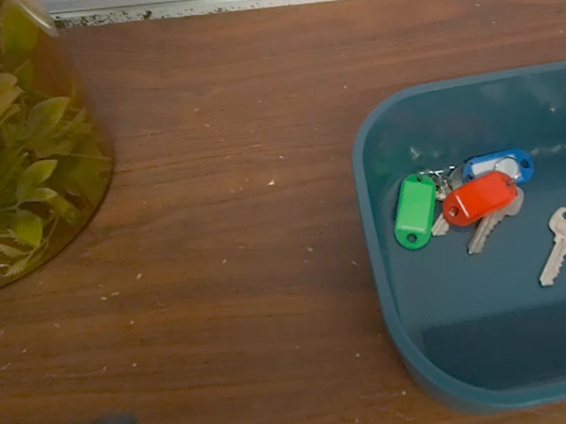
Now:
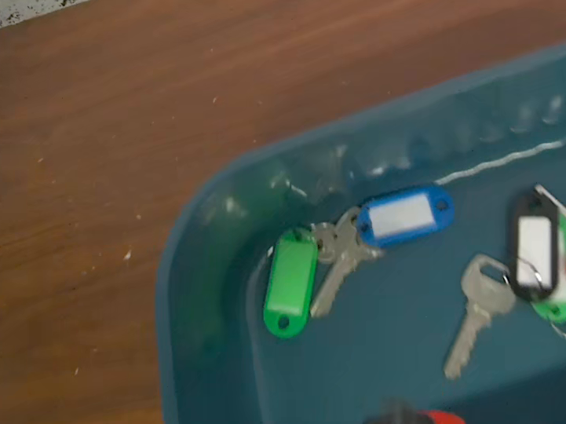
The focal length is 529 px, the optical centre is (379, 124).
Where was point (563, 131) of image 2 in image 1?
out of view
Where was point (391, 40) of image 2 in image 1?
[481, 68]
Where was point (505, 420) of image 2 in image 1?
out of view
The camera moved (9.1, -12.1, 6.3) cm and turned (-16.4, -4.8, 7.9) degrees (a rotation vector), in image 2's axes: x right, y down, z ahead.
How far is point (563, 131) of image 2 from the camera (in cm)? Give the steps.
In image 1: out of view, so can't triangulate
Depth by eye ≈ 26.3 cm
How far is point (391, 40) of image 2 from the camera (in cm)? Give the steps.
In image 1: (481, 68)
Lens distortion: small
With the camera's turn undone = (481, 68) rotated by (16.4, 4.8, -7.9) degrees = (517, -116)
Disparity in y = -116 - 40 = -156 px
Pixels from centre = -116 - 124 = -240 px
Depth = (focal length * move down - pixels from centre * move ahead) / disparity = (529 * (-12.1) - (-240) * 6.3) / (-156) = (-6400.9 - (-1512)) / (-156) = -4888.9 / (-156) = 31.3 cm
